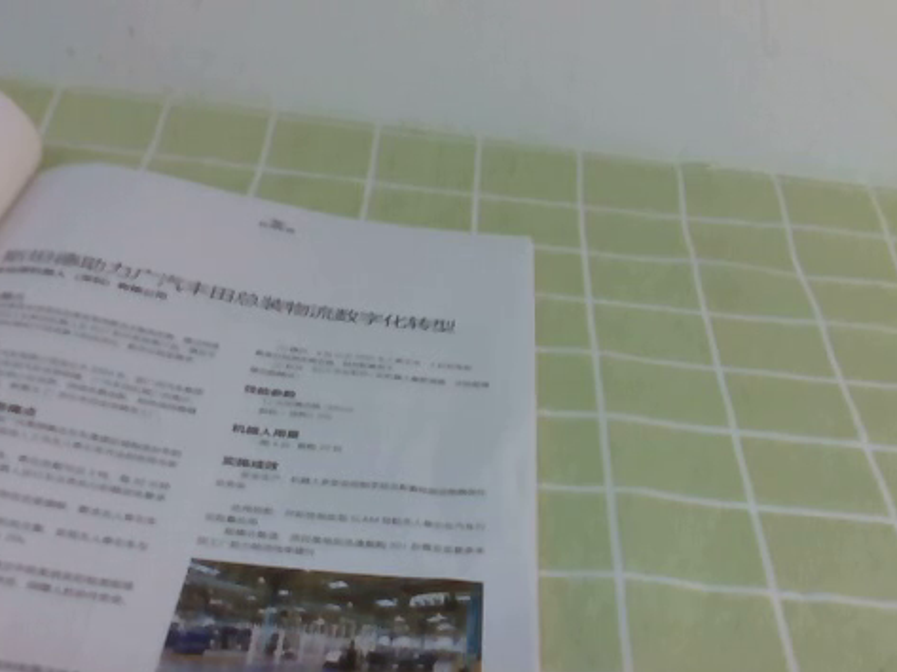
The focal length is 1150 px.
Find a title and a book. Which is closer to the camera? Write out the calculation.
Title: pixel (146, 283), depth ~ 41.3 cm
Book: pixel (226, 428), depth ~ 36.3 cm
Compare the depths: 36.3 < 41.3
Closer to the camera: book
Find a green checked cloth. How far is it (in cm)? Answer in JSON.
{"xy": [833, 403], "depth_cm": 42.6}
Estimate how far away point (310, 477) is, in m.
0.35
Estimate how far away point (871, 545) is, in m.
0.37
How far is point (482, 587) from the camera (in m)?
0.33
